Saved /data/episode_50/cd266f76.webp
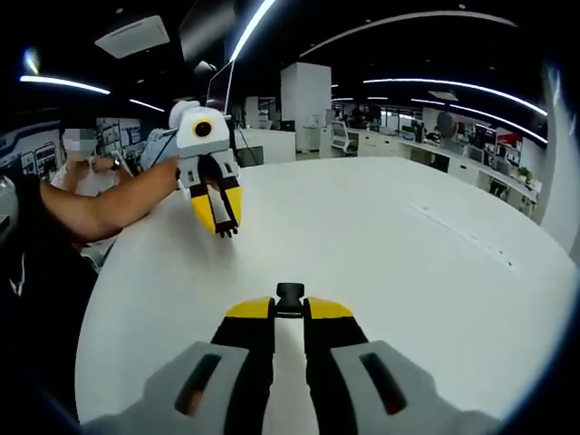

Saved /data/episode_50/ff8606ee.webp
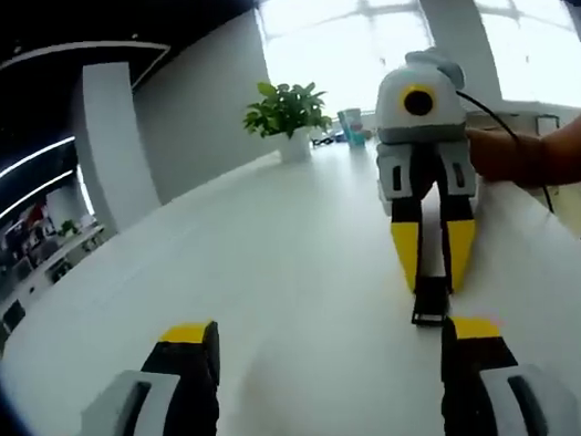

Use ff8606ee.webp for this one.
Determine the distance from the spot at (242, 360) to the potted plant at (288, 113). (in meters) 0.85 metres
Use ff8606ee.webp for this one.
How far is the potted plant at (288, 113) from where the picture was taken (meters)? 0.83 metres
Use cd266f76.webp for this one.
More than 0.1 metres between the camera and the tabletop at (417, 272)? Yep
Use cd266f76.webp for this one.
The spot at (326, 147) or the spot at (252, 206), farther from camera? The spot at (326, 147)
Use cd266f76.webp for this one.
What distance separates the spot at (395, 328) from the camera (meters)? 0.13 metres
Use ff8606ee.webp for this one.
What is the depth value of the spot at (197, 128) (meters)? 2.66 metres
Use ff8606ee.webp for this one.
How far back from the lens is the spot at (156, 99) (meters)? 2.69 metres
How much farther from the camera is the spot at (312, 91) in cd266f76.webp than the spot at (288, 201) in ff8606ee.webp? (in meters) 3.53 metres
